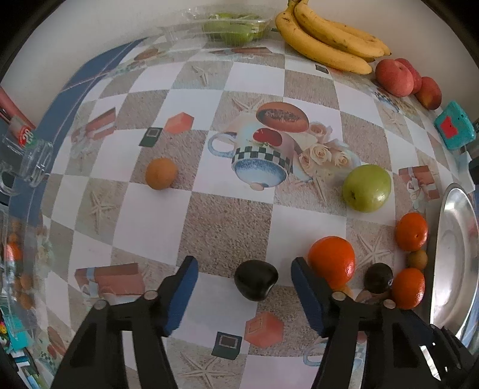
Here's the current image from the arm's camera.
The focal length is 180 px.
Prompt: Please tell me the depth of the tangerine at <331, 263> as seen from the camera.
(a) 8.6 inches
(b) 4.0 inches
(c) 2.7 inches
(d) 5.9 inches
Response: (b) 4.0 inches

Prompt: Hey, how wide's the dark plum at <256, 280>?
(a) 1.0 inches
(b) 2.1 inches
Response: (a) 1.0 inches

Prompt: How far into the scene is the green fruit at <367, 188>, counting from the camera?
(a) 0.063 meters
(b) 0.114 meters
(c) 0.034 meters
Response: (b) 0.114 meters

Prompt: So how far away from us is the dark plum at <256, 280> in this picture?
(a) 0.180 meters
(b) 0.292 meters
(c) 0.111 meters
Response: (c) 0.111 meters

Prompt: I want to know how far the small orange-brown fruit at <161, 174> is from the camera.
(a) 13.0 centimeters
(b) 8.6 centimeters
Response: (a) 13.0 centimeters

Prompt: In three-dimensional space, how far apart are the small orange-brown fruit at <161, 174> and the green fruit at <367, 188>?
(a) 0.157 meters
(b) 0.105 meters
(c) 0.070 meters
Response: (a) 0.157 meters

